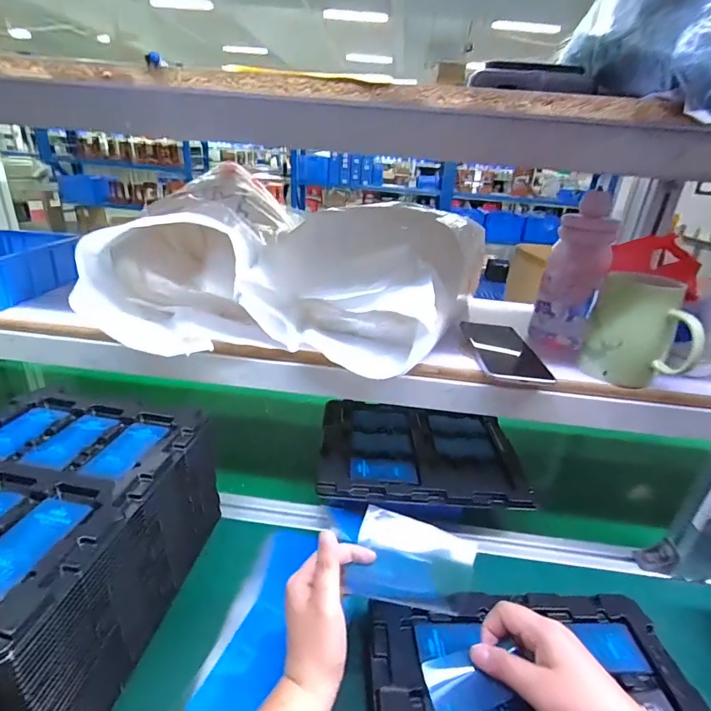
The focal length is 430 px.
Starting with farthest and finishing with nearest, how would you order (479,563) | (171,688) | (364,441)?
(364,441), (479,563), (171,688)

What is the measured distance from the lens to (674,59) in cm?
30.6

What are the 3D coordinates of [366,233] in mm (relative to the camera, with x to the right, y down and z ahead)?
(14, -149, 524)

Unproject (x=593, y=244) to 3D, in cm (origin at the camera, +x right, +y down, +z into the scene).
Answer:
(28.6, -13.3, 51.8)

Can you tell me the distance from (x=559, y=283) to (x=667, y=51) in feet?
0.87

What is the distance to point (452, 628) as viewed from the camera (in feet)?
1.34

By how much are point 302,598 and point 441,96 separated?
0.42m

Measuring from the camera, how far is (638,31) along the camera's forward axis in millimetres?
330

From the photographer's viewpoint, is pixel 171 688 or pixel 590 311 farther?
pixel 590 311

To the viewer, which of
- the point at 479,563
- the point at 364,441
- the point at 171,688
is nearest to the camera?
the point at 171,688

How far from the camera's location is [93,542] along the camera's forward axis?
331 millimetres

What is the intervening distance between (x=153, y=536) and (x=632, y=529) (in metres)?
0.62

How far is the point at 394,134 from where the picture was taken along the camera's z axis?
1.34m

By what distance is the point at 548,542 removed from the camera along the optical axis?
570 mm

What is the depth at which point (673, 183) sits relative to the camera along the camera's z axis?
0.62 metres

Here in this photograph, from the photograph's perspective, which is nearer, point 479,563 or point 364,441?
point 479,563

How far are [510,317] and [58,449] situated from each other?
0.58m

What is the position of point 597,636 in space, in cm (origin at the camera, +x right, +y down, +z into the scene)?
(23.2, 26.9, 41.3)

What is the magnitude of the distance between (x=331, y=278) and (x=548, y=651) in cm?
42.0

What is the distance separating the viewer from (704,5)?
0.975 ft

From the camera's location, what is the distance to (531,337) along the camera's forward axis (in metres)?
0.60

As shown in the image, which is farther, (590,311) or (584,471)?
(584,471)
